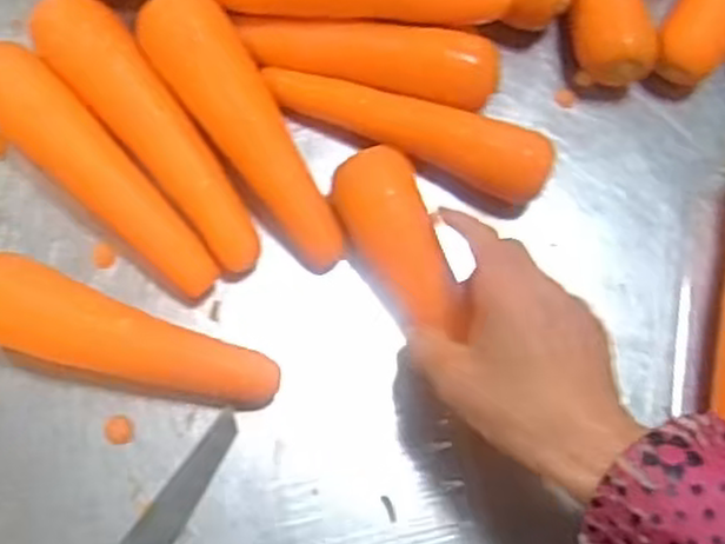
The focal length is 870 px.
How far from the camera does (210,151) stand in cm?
50.5

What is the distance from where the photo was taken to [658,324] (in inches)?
21.39

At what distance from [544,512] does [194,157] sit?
27.9 centimetres

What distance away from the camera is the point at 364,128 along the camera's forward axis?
53.6 centimetres

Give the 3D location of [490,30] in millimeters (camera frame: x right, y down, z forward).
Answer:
(86, -167, 598)

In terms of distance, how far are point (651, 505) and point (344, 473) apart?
17.1cm

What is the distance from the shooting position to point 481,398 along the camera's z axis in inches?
16.83

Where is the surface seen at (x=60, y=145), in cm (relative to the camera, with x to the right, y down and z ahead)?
(-18.2, -7.6, 50.3)

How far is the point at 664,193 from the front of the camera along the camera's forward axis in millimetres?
573

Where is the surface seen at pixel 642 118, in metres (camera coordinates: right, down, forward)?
(0.183, -0.103, 0.591)

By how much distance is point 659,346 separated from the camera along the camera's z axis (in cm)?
53.9

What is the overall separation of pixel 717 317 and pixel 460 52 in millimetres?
218

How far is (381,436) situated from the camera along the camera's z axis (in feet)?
1.632

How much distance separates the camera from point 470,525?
0.485 metres

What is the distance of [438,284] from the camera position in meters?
0.502

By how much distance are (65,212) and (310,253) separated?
0.150 m
